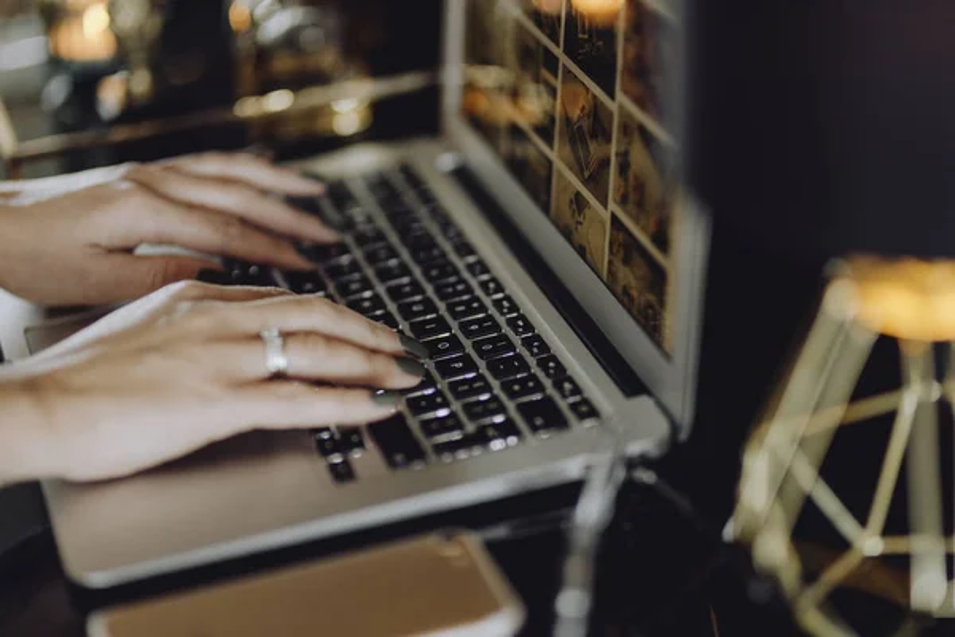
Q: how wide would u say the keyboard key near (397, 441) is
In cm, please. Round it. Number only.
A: 4
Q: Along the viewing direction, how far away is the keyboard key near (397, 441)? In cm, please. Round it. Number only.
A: 105
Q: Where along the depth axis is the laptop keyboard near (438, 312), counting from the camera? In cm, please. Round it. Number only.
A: 117
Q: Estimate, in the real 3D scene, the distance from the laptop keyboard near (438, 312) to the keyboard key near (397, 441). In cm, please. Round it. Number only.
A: 14
